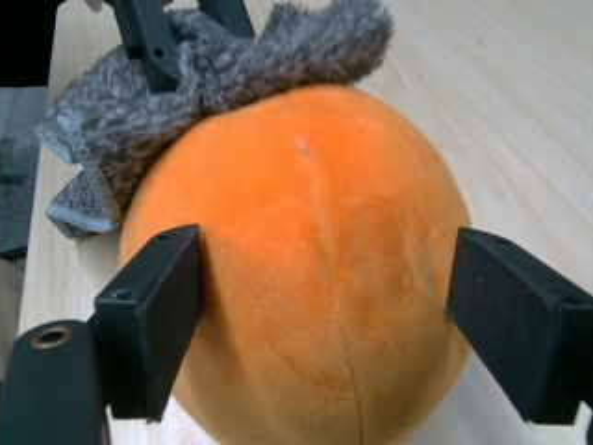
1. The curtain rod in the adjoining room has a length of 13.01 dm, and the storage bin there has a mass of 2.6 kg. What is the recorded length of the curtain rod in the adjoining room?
The recorded length of the curtain rod is 13.01 dm.
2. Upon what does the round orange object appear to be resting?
The round orange object is resting on a pale surface with a wood-grain appearance.
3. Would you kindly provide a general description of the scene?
A round, soft-looking orange object with a visible seam sits between two black gripper fingers on a pale wood-grain surface. A fluffy grey cloth lies behind it, with further black gripper-like parts at the top of the view.
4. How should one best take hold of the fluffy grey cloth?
Pinch a fold gently.
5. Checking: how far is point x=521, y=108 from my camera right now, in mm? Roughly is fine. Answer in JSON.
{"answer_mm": 278}
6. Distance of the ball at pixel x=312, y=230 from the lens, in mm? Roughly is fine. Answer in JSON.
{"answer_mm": 105}
